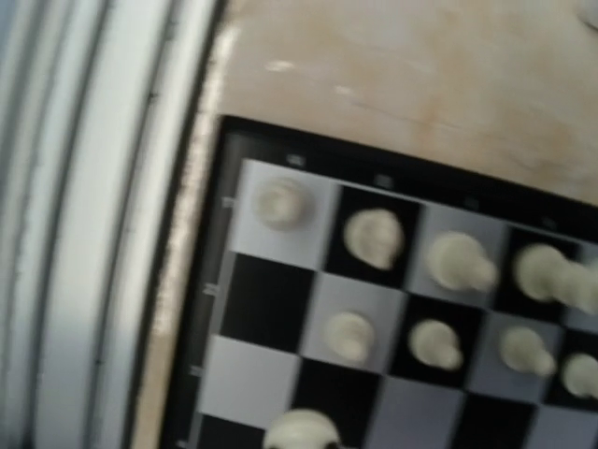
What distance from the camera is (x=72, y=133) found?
0.183 metres

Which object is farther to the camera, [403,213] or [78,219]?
[78,219]

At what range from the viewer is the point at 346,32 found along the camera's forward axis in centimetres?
17.9

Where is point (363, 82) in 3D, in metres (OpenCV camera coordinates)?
(0.027, -0.055, 0.179)

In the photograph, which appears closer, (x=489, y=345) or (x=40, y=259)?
(x=489, y=345)

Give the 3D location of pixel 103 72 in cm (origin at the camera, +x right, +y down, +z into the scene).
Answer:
(-7.8, -6.2, 18.2)

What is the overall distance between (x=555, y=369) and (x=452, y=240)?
0.220 ft

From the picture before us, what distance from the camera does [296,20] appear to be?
0.179 m

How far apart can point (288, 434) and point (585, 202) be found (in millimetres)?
143

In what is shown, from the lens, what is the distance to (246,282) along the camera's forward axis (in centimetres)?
16.8

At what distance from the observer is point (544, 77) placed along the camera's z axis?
0.177 metres

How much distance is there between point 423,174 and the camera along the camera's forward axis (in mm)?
165

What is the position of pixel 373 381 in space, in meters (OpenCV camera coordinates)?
(0.029, 0.057, 0.168)

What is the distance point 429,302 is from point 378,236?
0.145 feet

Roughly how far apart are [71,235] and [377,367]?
0.431ft

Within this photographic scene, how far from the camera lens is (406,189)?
0.539 ft

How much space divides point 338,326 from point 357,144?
65mm

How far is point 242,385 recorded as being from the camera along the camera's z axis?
0.558 feet

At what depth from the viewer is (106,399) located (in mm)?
189

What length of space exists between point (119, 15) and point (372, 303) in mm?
152
